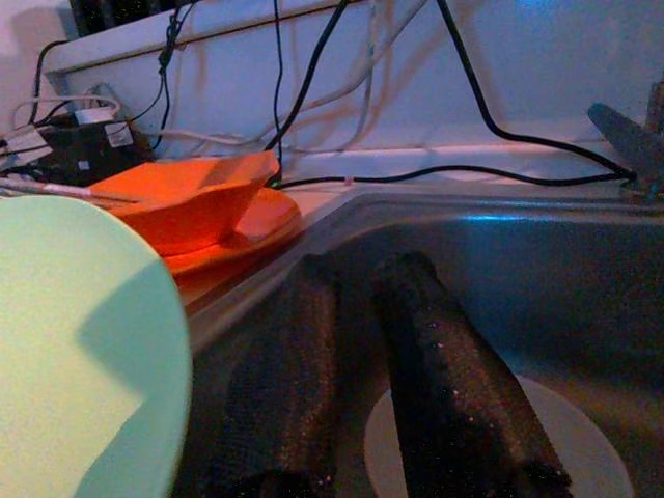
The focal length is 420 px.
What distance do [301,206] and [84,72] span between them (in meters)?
0.540

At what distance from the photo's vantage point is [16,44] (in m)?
0.717

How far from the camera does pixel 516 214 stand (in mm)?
354

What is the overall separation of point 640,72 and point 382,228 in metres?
0.246

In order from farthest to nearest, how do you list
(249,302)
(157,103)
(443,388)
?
(157,103) → (249,302) → (443,388)

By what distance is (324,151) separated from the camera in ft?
1.731

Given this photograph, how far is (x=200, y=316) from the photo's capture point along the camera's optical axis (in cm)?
25.5

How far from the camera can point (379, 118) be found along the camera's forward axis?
472 millimetres

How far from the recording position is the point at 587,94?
36.2cm

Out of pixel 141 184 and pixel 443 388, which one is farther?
pixel 141 184

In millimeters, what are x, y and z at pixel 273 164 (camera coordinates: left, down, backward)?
(52, -73, -371)

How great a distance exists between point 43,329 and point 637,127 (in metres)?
0.380

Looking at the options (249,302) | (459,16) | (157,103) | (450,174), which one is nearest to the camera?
(249,302)

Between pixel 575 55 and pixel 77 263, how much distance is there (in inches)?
15.77

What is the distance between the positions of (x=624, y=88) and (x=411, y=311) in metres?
0.387

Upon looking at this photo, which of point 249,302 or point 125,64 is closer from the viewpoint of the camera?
point 249,302

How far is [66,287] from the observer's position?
16.3 cm

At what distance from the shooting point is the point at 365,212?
402 mm

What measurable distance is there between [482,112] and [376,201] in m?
0.130

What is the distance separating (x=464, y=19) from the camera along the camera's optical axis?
1.232ft

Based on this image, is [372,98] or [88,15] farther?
[88,15]

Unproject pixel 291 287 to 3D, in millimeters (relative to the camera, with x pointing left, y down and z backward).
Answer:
(8, 8, -81)

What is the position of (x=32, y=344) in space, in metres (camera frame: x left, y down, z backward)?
(0.107, 0.035, -0.147)
